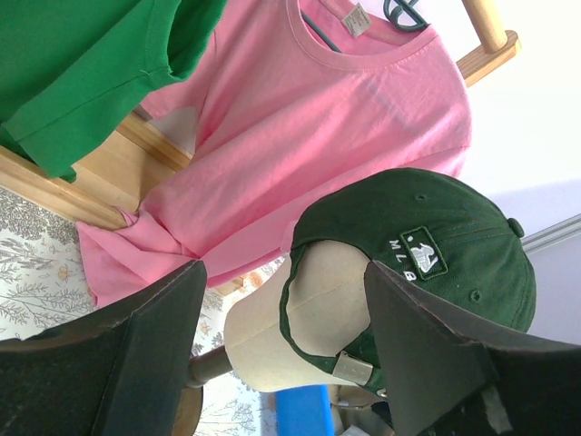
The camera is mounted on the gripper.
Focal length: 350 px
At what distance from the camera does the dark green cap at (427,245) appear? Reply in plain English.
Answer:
Its depth is about 20.0 centimetres.
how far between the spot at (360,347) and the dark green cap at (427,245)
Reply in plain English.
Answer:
Around 7.0 centimetres.
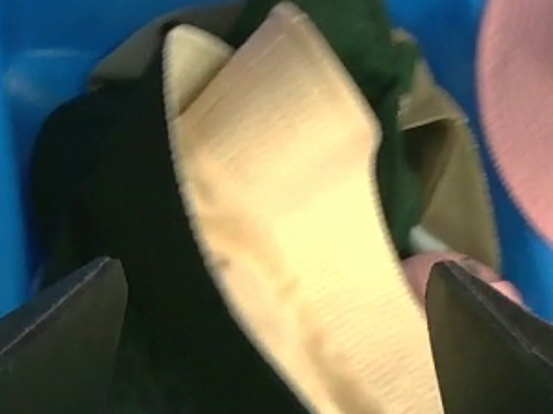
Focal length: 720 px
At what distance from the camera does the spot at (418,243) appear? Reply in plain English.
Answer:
Its depth is about 39.9 centimetres.
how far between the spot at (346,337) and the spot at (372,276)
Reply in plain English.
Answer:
Around 3.6 centimetres.
